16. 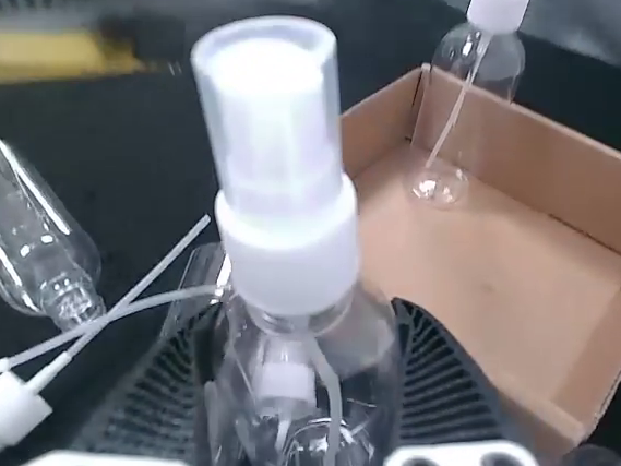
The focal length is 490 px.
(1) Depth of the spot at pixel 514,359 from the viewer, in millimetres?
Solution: 208mm
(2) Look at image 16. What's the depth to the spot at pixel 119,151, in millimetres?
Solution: 279mm
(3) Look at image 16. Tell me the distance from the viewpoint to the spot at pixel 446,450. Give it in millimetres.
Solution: 79mm
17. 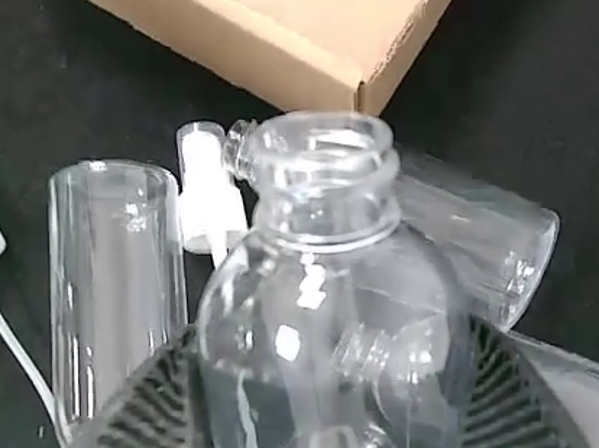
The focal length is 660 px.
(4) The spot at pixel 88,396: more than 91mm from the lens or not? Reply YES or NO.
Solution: YES
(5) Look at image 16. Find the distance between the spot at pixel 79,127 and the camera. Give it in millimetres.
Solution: 290mm
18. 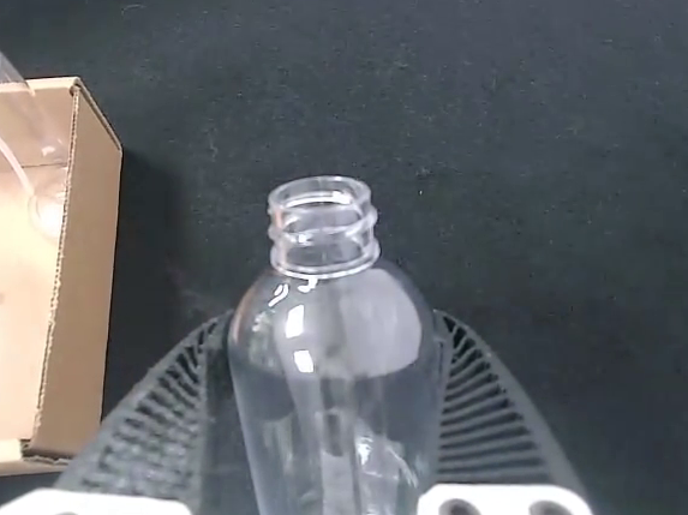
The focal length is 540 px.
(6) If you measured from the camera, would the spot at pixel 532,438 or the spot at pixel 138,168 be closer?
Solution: The spot at pixel 532,438
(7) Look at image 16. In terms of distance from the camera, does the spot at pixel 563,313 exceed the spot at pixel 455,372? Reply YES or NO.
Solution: YES
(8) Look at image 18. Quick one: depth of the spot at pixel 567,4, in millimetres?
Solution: 286mm
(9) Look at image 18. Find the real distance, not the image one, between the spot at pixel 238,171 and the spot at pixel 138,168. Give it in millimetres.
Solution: 48mm
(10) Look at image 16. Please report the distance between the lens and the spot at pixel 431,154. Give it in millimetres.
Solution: 274mm
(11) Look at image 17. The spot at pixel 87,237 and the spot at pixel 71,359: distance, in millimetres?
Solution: 38mm
